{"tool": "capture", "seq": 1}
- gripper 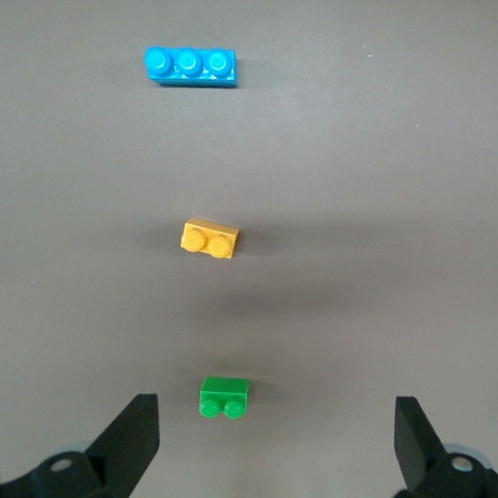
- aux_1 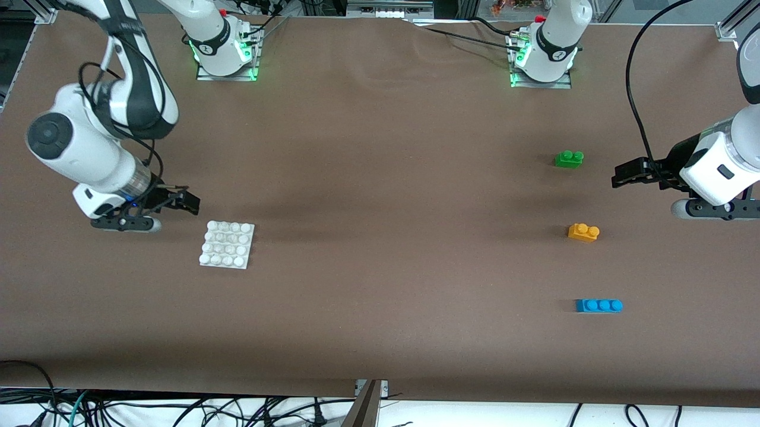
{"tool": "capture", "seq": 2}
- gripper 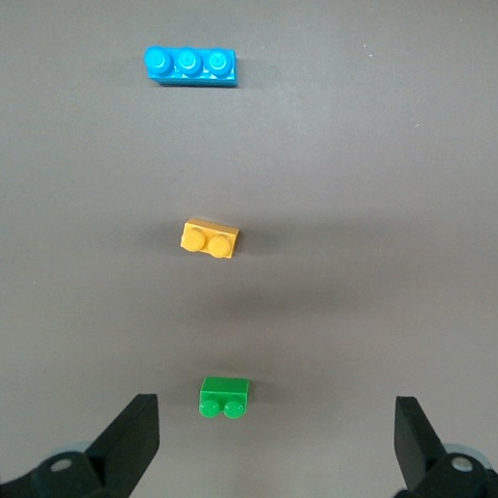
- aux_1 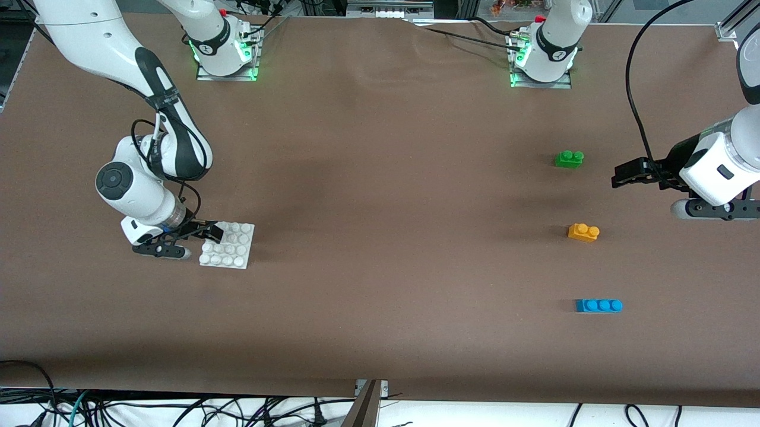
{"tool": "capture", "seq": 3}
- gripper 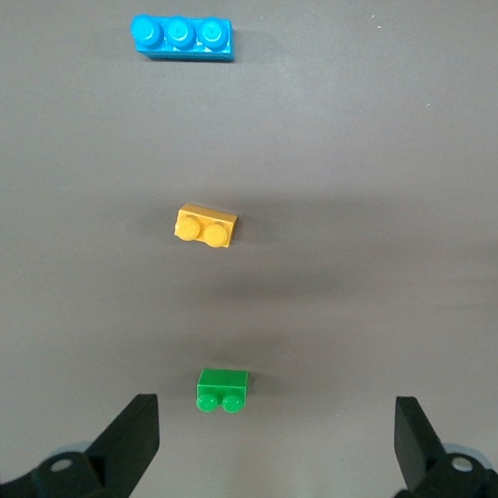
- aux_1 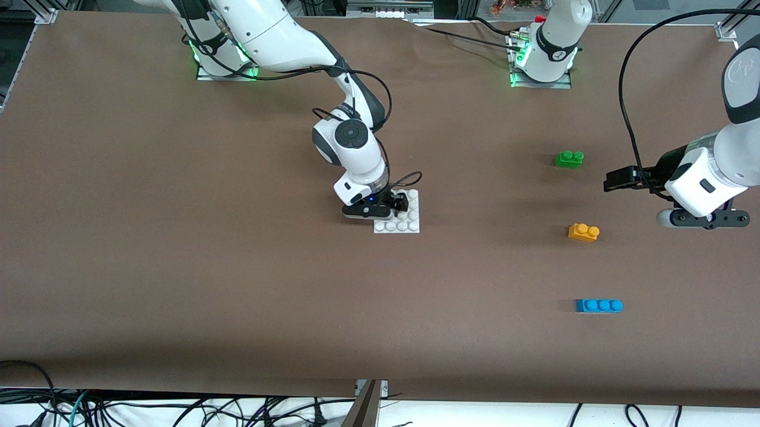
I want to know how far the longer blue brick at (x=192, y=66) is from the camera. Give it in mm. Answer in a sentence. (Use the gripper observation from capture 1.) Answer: It's 433mm away.
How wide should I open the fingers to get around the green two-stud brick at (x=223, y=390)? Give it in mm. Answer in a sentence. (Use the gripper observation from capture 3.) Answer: I'd put it at 63mm.
